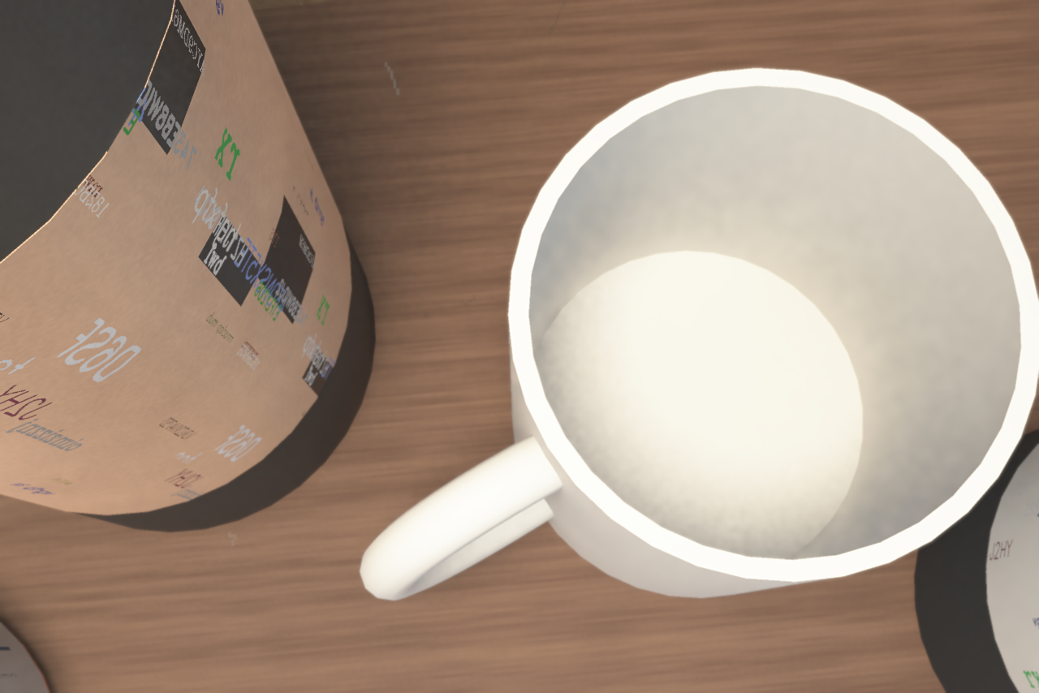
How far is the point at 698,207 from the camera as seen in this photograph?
23.6 centimetres

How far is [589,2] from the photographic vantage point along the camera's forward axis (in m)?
0.283

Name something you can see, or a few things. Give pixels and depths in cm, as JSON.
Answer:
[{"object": "mug", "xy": [746, 347], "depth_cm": 25.8}]

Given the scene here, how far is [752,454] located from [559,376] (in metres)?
0.046

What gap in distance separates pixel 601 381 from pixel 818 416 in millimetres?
49

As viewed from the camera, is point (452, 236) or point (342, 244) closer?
point (342, 244)

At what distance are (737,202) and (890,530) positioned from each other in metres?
0.080

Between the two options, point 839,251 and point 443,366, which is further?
point 443,366

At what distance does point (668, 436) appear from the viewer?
0.830 feet

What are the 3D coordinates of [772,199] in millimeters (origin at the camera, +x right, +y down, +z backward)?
(50, -29, -227)

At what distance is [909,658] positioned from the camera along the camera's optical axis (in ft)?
0.805

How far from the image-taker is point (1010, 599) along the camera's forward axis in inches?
7.86

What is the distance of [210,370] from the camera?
0.533 feet

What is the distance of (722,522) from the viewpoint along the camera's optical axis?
248 millimetres

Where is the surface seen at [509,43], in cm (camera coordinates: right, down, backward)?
(-0.2, -7.5, -28.1)

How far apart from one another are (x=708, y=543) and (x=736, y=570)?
84 mm

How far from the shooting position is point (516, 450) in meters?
0.181

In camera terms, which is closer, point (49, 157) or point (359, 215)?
point (49, 157)
